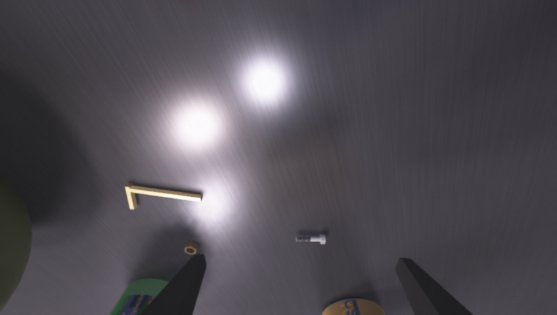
Does the nut @ (191,248) fall at a range of less than 300mm from the camera? Answer: Yes.
Does the hex key @ (157,191) fall at a range of less than 80mm from the camera? Answer: No.
Does the bolt @ (312,238) fall at a range of less than 130mm from the camera? Answer: No.
Does pixel (267,298) fall at a range of less than 300mm from the camera? Answer: Yes.
Does pixel (39,289) fall at a range of less than 90mm from the camera? Answer: No.
